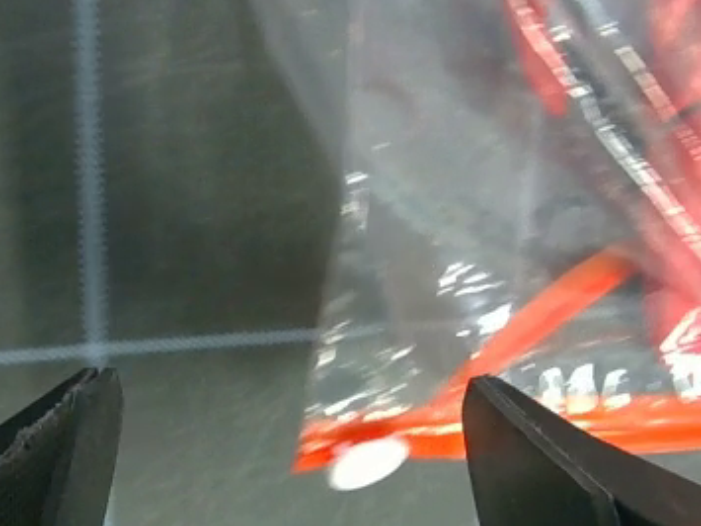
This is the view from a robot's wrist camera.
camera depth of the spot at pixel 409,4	17.1 centimeters.
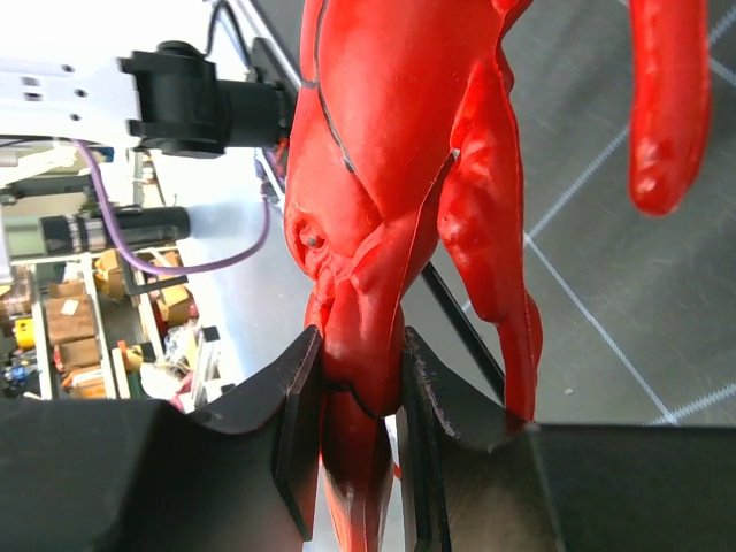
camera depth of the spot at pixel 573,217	22.5 centimeters.
